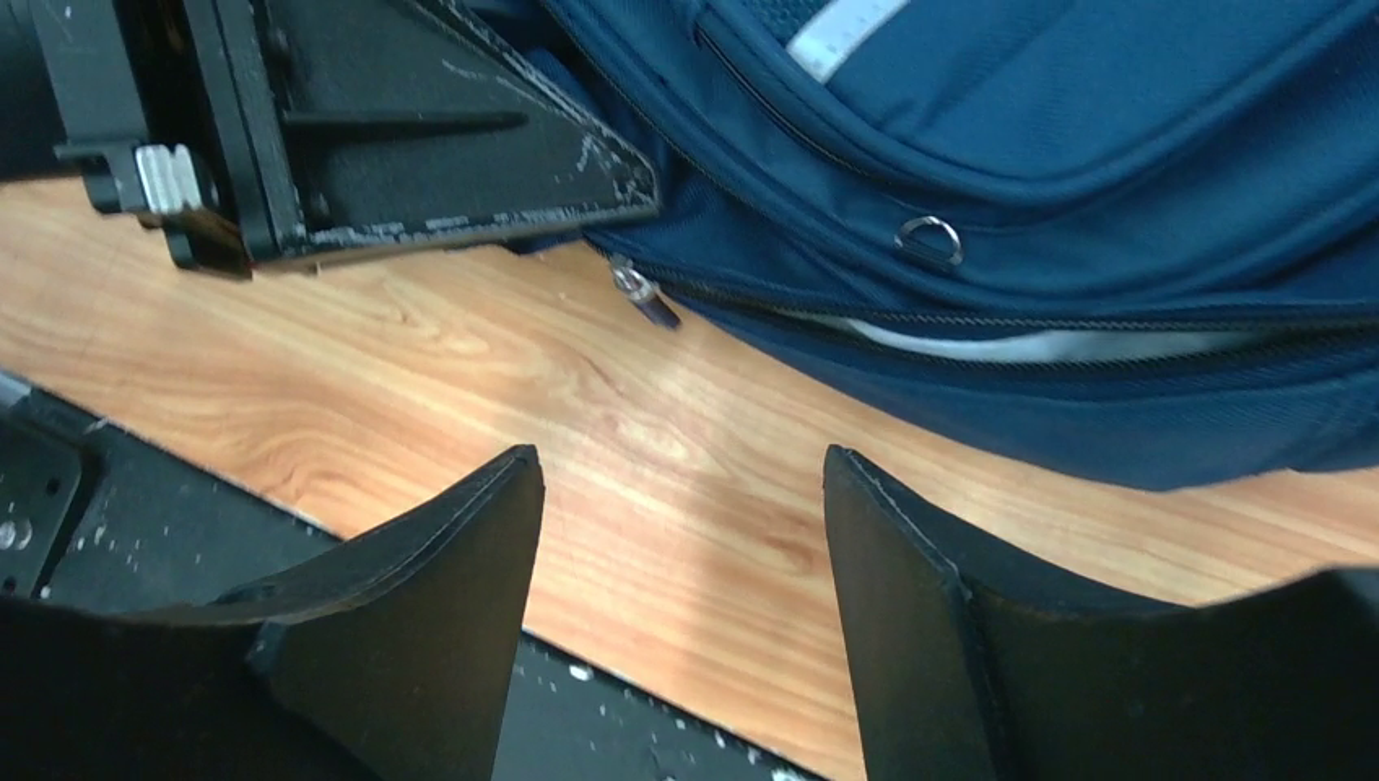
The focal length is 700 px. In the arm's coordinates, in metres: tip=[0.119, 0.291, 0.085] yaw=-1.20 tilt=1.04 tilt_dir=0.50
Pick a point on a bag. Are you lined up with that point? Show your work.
Bag: at (1022, 204)
Where the gripper would land if lowered vertically: (716, 477)
Gap right in the image ≈ 0.073 m
Gap up in the image ≈ 0.047 m
Image right, in the arm's axes = (cos(yaw), sin(yaw)) = (cos(-1.20), sin(-1.20)) = (0.362, -0.932)
Image up, in the arm's axes = (-sin(yaw), cos(yaw)) = (0.932, 0.362)
Move = gap right · image right + gap up · image up = 0.073 · (0.362, -0.932) + 0.047 · (0.932, 0.362) = (0.070, -0.051) m
New position = tip + move = (0.119, 0.291) + (0.070, -0.051) = (0.189, 0.240) m
Length of the move = √(0.070² + (-0.051)²) = 0.087 m
Lined up (within 0.02 m)? 0.087 ≥ 0.02, so no
